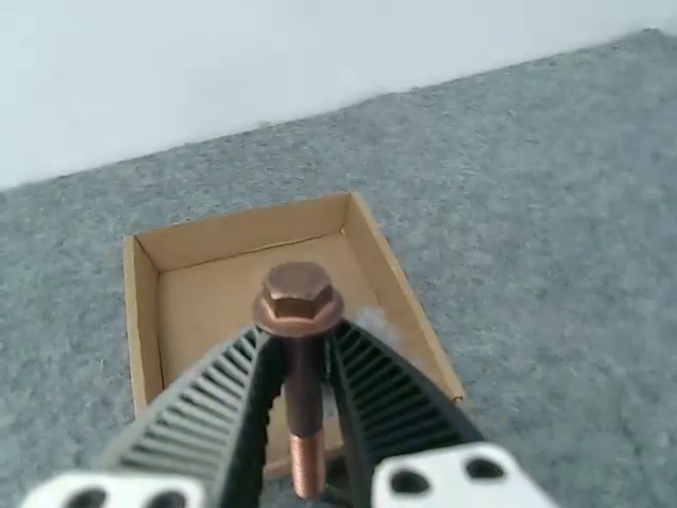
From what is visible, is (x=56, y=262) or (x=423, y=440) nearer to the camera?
(x=423, y=440)

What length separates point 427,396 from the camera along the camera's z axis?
92 millimetres

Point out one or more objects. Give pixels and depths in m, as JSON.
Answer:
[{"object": "bolt", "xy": [298, 298], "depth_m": 0.111}]

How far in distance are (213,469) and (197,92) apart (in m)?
0.438

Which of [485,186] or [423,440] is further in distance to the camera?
[485,186]

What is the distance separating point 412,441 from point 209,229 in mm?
278

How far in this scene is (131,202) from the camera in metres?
0.396

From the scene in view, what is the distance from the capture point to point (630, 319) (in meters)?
0.345

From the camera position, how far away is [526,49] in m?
0.567

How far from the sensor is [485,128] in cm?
46.9

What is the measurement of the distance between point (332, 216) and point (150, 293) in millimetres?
140

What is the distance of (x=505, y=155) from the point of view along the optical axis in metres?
0.446

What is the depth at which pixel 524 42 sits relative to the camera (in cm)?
56.0

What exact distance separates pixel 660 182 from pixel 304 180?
12.76 inches

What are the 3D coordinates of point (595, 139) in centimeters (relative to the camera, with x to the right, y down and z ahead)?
(25.1, -11.6, 46.7)

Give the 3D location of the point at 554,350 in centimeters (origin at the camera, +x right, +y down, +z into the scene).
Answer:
(14.7, 6.3, 32.4)

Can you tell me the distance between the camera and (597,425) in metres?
0.295

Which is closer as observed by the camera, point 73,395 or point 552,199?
point 73,395
